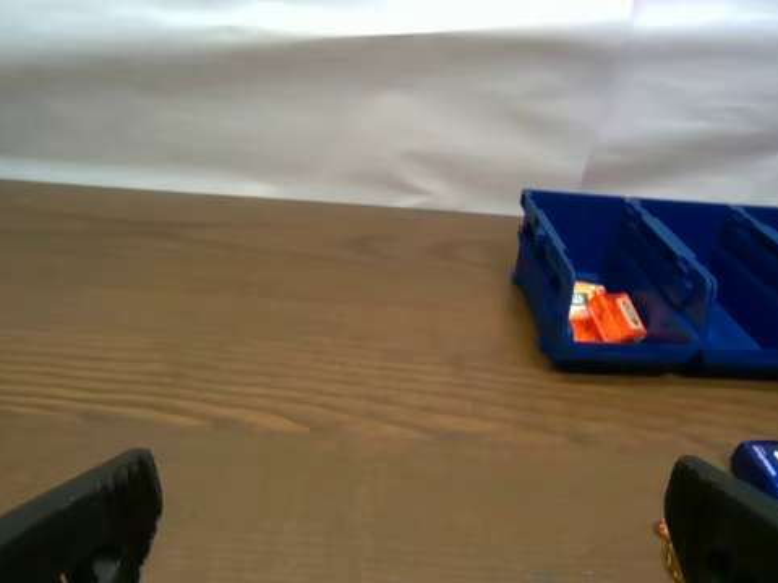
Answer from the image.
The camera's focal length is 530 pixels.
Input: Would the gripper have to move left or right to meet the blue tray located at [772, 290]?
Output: Right.
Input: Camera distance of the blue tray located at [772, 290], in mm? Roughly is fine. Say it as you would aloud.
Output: Four hundred twenty-one millimetres.
